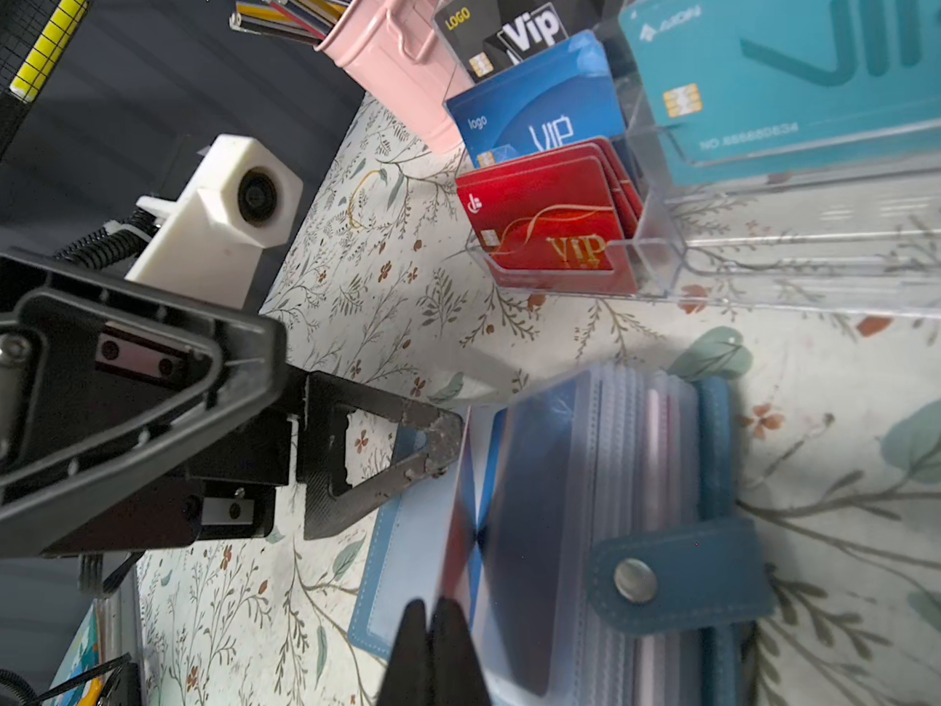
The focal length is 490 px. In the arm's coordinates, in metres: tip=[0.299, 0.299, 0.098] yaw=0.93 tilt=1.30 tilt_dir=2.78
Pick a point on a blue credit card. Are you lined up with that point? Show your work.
Blue credit card: pixel (545, 106)
Going straight down, the gripper lands at: (580, 667)
Offset right in the picture ≈ 0.045 m (as if seen from straight overhead; perspective puts the point's pixel left of the landing spot)
Offset up in the picture ≈ 0.168 m
Picture right, in the arm's axes = (cos(yaw), sin(yaw)) = (cos(0.93), sin(0.93)) = (0.598, 0.802)
Picture up, in the arm's axes = (-sin(yaw), cos(yaw)) = (-0.802, 0.598)
Move = offset right × picture right + offset up × picture up = 0.045 × (0.598, 0.802) + 0.168 × (-0.802, 0.598) = (-0.108, 0.137) m
Target = tip + move = (0.299, 0.299) + (-0.108, 0.137) = (0.191, 0.436) m
Distance to move = √((-0.108)² + 0.137²) = 0.174 m
Lined up (within 0.02 m)? 0.174 ≥ 0.02, so no
